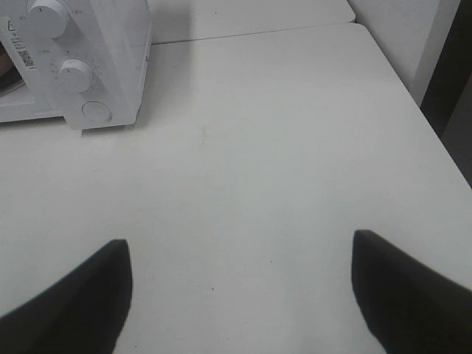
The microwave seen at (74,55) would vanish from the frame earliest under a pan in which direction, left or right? right
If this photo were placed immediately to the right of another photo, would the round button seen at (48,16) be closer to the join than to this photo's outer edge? yes
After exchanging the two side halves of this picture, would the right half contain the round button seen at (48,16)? yes
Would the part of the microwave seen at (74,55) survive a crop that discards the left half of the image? no
